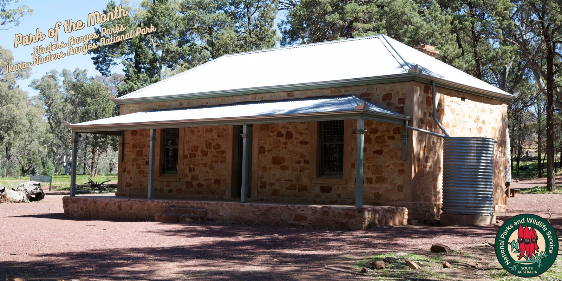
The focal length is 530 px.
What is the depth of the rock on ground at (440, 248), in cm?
732.0
